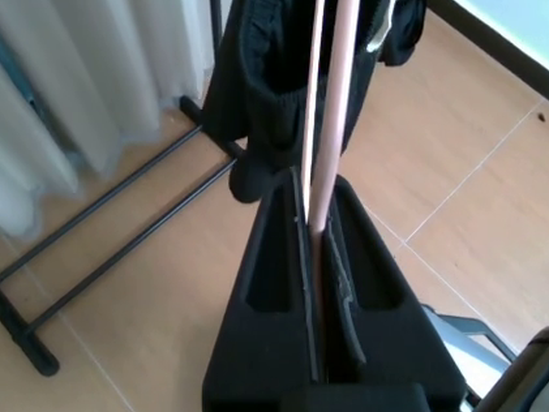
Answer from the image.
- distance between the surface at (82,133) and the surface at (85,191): 0.23 metres
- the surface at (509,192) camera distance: 1.37 metres
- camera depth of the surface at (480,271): 1.26 metres
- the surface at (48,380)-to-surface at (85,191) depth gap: 0.20 metres
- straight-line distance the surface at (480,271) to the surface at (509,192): 0.30 metres
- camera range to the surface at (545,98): 1.54 metres
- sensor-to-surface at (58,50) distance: 0.89 metres
